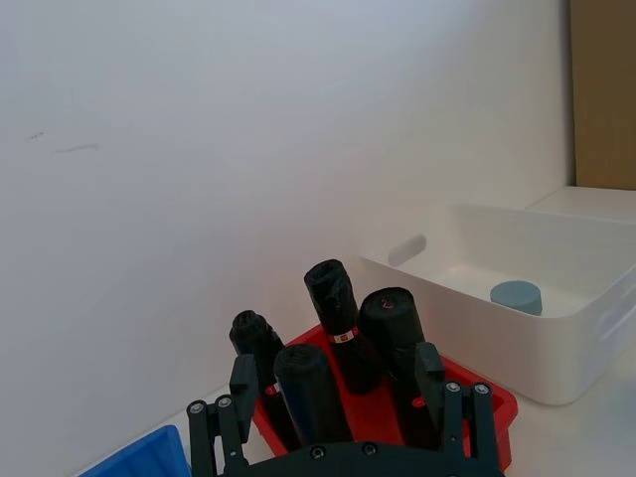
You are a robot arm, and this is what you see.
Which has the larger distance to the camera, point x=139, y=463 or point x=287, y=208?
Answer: point x=287, y=208
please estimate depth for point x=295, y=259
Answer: 56.2 centimetres
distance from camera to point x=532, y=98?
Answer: 74.7 centimetres
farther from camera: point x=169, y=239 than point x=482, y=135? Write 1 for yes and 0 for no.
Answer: 0
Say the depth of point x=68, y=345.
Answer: 43.9 centimetres
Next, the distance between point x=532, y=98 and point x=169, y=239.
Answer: 70.3 centimetres
